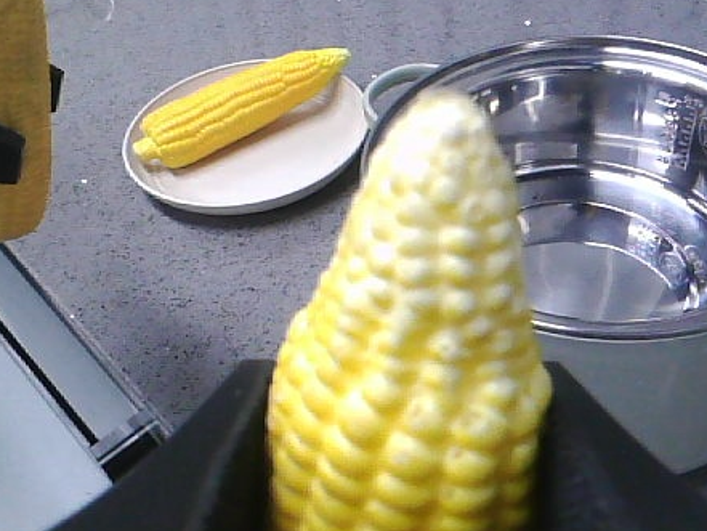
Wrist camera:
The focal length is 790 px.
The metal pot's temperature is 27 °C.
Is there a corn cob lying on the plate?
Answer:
Yes, a yellow corn cob is lying on the plate.
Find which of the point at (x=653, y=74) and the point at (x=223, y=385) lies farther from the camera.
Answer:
The point at (x=653, y=74) is the more distant one.
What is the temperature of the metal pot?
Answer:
The metal pot's temperature is 27 °C.
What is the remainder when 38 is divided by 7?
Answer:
Three
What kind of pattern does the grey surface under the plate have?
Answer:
Fine speckles
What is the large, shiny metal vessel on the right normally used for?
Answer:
It is normally used for cooking food.
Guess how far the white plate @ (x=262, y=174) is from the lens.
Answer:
The white plate @ (x=262, y=174) sits about 63.0 cm away.
